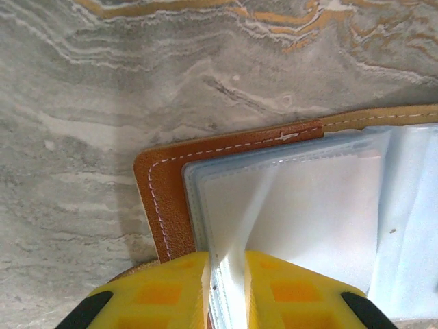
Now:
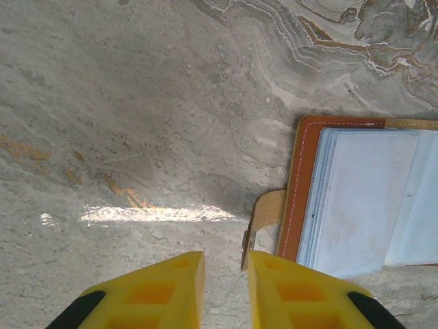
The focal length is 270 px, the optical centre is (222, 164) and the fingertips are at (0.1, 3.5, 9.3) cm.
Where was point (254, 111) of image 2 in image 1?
[33, 168]
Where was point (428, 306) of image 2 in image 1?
out of view
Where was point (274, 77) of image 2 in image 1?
[41, 103]
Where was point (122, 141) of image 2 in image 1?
out of view
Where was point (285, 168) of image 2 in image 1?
[141, 234]
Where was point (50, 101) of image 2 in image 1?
out of view
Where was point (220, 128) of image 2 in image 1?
out of view
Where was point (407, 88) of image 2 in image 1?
[357, 55]
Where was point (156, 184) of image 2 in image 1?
out of view
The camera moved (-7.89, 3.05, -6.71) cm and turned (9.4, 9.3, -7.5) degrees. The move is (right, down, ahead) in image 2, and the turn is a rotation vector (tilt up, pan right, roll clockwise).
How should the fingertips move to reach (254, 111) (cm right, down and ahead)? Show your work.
In image 1: (33, 168)
Lens distortion: small
Without the rotation = (33, 168) rotated by (-9.4, -9.3, 7.5) degrees = (-45, 185)
Disparity in x = -45 - 254 = -299 px
Pixels from centre = -45 - 222 = -267 px
Depth = (focal length * move right - pixels from centre * move ahead) / disparity = (270 * (-7.89) - (-267) * (-6.71)) / (-299) = (-2130.3 - 1791.57) / (-299) = -3921.87 / (-299) = 13.1 cm
Right of the camera = (x - centre x) * depth / focal length = (254 - 222) * 13.1 / 270 = 1.6 cm
Down from the camera = (y - centre y) * depth / focal length = (111 - 164) * 13.1 / 270 = -2.6 cm
From the fingertips = (right, down, depth) - fingertips = (1.6, -2.6, 13.1) - (0.1, 3.5, 9.3) = (1.5, -6.1, 3.8) cm
Would the fingertips close on that exact spot? no
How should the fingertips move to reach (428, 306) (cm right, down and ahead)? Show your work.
In image 1: out of view, so can't triangulate
Estimated depth: about 24.2 cm
Right of the camera: about 18.7 cm
Down from the camera: about 12.8 cm
From the fingertips = (right, down, depth) - fingertips = (18.7, 12.8, 24.2) - (0.1, 3.5, 9.3) = (18.6, 9.3, 14.9) cm
Would the fingertips close on that exact spot? no
